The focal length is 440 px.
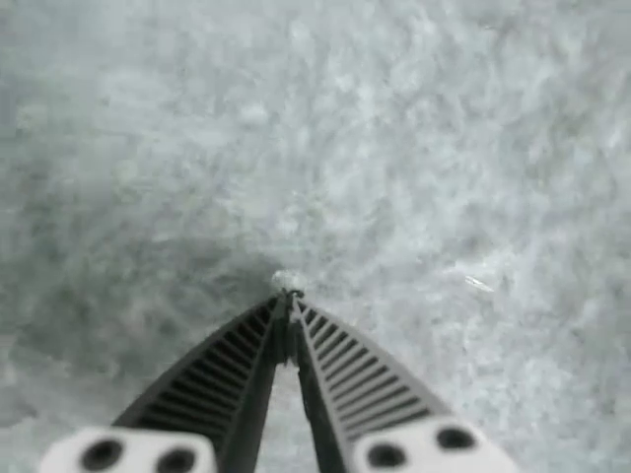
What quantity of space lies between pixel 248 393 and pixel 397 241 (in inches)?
2.47

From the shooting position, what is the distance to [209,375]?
96mm

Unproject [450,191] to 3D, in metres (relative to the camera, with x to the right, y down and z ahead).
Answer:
(0.040, -0.013, 0.132)

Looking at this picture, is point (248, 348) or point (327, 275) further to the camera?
point (327, 275)

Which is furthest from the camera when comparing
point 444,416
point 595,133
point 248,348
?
point 595,133

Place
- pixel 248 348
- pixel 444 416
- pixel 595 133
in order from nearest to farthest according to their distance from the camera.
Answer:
pixel 444 416 → pixel 248 348 → pixel 595 133

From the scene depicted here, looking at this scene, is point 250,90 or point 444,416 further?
point 250,90

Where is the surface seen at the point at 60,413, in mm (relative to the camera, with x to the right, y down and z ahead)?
(-75, 53, 132)

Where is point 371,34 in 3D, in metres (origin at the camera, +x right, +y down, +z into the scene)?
(0.016, -0.059, 0.131)

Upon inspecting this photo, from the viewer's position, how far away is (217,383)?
0.304ft

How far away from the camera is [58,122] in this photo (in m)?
0.132

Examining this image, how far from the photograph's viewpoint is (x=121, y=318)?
13.2 cm

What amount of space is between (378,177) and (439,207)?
0.020m

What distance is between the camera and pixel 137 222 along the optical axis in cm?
13.2

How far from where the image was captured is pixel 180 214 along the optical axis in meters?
0.132

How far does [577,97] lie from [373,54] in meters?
0.061

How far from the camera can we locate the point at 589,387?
5.17 inches

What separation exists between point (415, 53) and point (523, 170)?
0.047 meters

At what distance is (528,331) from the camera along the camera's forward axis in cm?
13.2

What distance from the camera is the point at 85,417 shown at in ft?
0.434

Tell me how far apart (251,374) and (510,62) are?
112mm

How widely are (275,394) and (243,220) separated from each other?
53mm

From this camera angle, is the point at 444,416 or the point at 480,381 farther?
the point at 480,381
